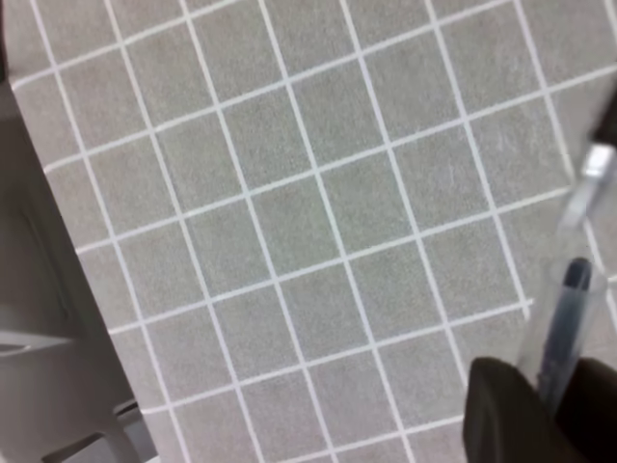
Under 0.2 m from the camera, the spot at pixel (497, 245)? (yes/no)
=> no
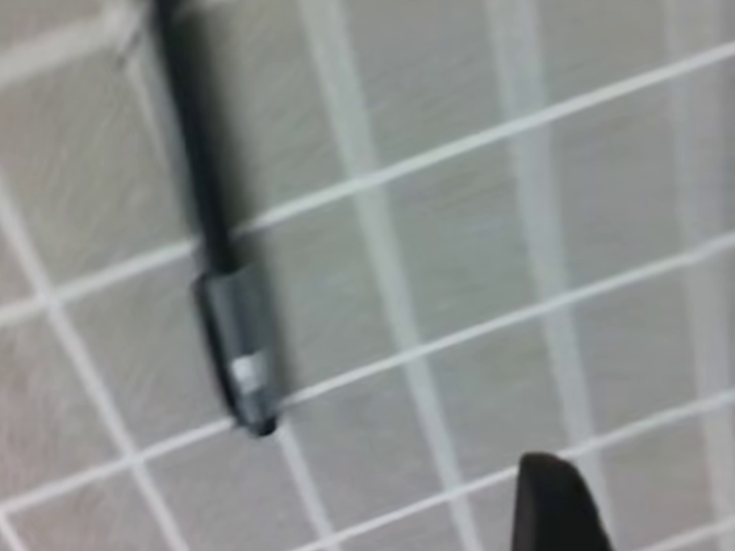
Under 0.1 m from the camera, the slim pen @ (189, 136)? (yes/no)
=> no
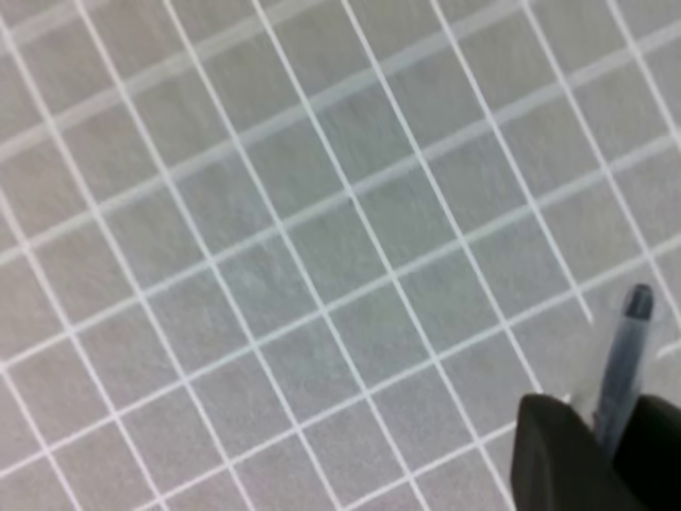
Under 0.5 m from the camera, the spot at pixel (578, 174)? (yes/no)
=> yes
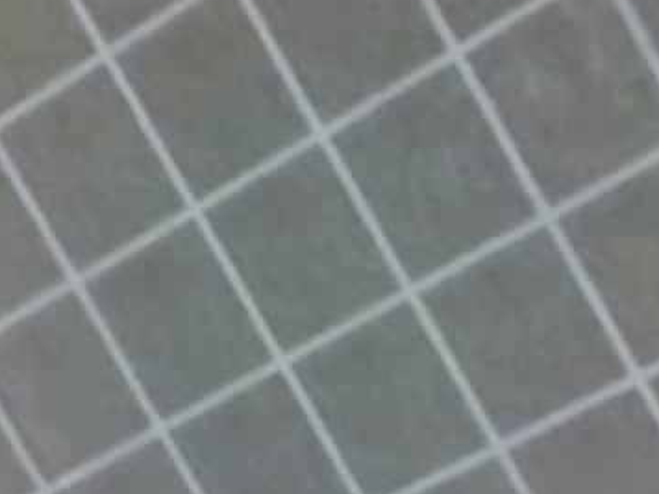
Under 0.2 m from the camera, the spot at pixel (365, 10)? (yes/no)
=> no
